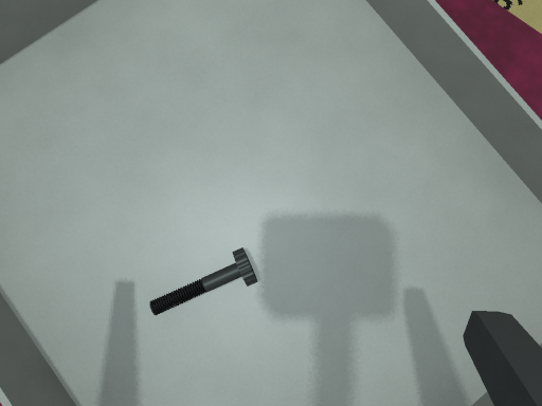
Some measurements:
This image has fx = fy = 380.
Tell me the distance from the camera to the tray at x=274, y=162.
around 6.3 in

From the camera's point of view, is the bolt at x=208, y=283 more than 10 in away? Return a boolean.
false

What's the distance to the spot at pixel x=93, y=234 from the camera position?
around 6.1 in

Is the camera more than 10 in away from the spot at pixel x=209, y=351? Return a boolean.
false

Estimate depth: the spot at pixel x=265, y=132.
around 6.4 in

